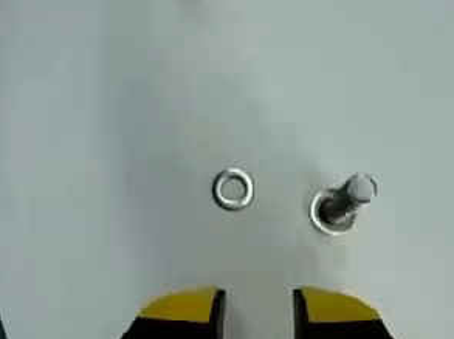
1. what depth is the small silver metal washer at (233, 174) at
151 mm
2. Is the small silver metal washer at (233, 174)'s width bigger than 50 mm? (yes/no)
no
